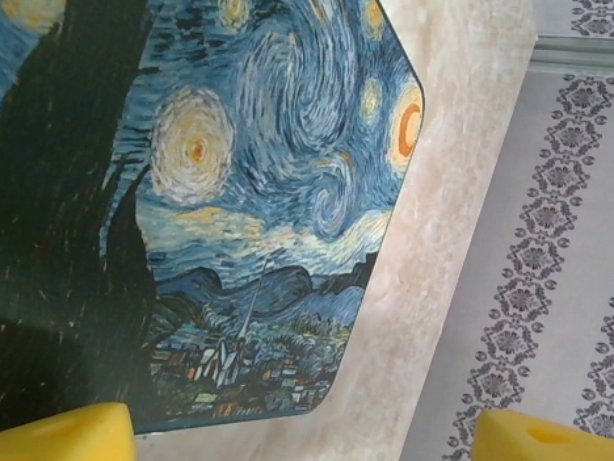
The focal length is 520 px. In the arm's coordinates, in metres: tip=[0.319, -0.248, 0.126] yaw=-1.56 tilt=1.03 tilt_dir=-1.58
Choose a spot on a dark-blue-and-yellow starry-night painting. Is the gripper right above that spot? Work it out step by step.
Dark-blue-and-yellow starry-night painting: pixel (155, 121)
Spot straight below the gripper: (159, 362)
Gap right in the image ≈ 0.008 m
Gap up in the image ≈ 0.051 m
Image right, in the arm's axes = (cos(yaw), sin(yaw)) = (cos(-1.56), sin(-1.56)) = (0.011, -1.000)
Image up, in the arm's axes = (-sin(yaw), cos(yaw)) = (1.000, 0.011)
Move = gap right × image right + gap up × image up = 0.008 × (0.011, -1.000) + 0.051 × (1.000, 0.011) = (0.051, -0.007) m
Goal = tip + move = (0.319, -0.248) + (0.051, -0.007) = (0.370, -0.255) m
Distance to move = √(0.051² + (-0.007)²) = 0.051 m
Lined up (within 0.02 m)? 0.051 ≥ 0.02, so no
